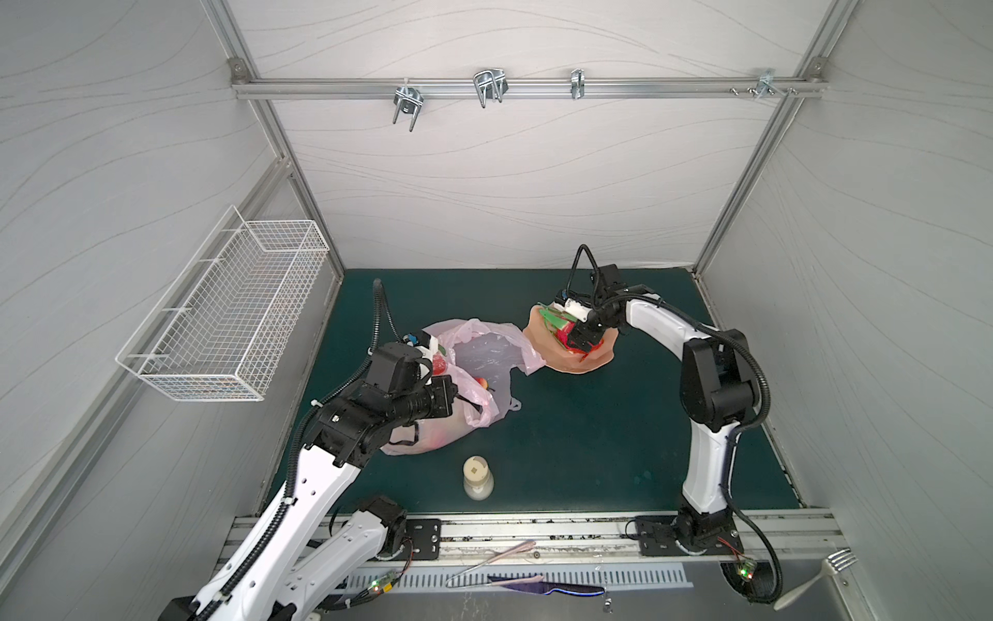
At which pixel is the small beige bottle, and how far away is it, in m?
(479, 482), 0.737 m
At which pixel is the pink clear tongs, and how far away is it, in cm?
(524, 545), 74.2 cm
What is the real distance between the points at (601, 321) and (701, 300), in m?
0.509
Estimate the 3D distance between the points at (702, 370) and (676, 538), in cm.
42.0
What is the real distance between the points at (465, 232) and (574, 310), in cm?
45.7
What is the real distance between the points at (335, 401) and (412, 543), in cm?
42.5
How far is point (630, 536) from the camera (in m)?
0.749
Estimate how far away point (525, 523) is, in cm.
78.2
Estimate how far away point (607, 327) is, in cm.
88.6
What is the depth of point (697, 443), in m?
0.616
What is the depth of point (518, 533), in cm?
77.2
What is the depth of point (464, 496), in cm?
79.9
